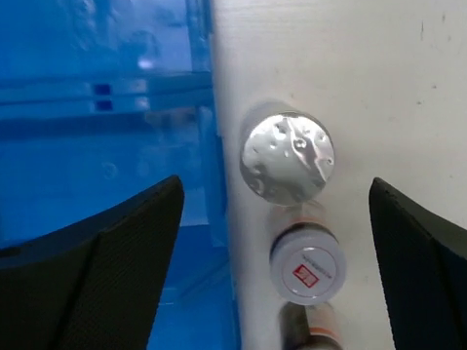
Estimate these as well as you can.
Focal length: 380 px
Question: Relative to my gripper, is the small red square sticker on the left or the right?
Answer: right

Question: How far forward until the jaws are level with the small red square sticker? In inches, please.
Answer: 1.2

